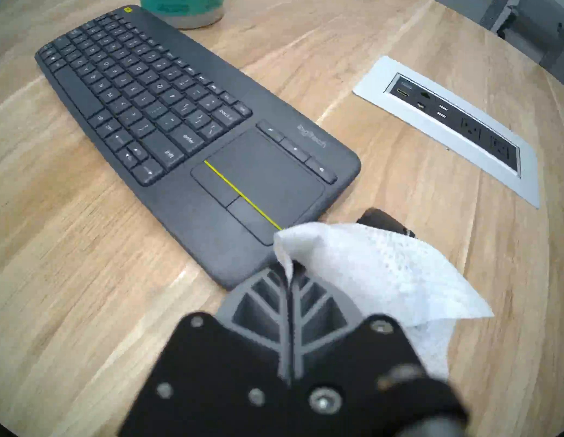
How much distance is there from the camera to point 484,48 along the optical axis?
17.54 inches

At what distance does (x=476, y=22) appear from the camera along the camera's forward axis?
612mm

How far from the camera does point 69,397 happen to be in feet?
0.39

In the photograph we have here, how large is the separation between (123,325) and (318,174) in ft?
0.51

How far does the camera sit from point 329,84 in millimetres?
273

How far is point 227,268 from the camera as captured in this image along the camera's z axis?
0.15 m

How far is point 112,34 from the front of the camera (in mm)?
233

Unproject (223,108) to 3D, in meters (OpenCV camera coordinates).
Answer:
(-0.047, -0.088, 0.202)

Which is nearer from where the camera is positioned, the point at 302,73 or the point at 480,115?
the point at 302,73

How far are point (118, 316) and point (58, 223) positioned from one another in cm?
7.9

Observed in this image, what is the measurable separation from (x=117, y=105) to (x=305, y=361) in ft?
0.74

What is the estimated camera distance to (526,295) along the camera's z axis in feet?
0.62

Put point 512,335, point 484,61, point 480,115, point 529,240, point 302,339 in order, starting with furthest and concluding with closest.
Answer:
point 484,61 → point 480,115 → point 529,240 → point 512,335 → point 302,339

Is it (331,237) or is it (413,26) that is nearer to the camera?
(331,237)

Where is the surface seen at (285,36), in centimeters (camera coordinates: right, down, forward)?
(0.4, -23.3, 30.9)

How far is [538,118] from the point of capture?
34.5cm

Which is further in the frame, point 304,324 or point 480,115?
point 480,115

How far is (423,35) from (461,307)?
1.551ft

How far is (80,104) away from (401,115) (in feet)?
1.01

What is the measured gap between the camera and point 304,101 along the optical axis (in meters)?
0.25

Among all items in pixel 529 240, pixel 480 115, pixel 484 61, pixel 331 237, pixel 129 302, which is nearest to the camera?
pixel 331 237

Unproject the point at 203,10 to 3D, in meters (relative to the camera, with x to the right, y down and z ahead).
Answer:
(-0.095, -0.246, 0.273)

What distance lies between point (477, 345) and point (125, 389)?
0.737 ft
